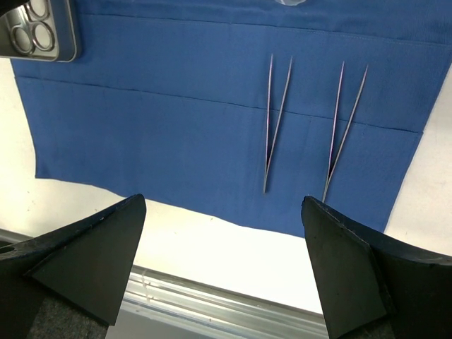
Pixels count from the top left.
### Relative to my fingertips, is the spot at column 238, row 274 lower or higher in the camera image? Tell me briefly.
In the camera image, the spot at column 238, row 274 appears lower than the fingertips.

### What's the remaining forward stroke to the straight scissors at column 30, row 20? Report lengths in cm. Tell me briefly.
Estimated 20.9 centimeters.

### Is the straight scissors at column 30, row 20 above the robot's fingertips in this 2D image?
Yes.

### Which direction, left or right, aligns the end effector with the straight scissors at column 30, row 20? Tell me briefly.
My answer: left.

